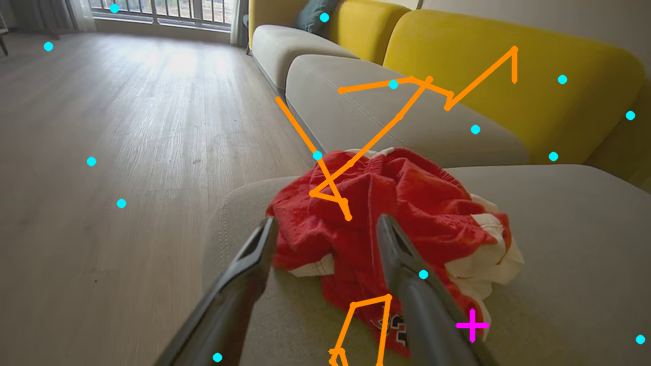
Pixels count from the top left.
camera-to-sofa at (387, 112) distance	0.730 metres
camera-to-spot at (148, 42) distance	2.391 metres
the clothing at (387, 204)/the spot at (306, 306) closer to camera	the clothing at (387, 204)
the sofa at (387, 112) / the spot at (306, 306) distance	0.630 metres
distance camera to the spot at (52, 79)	1.389 metres
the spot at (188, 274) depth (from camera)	0.604 metres
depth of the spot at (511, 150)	0.718 metres
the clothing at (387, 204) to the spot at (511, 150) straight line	0.750 metres
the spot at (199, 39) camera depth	2.892 metres
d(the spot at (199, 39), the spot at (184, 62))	1.137 metres
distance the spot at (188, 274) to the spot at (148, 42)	2.766 metres
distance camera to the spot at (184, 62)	2.039 metres
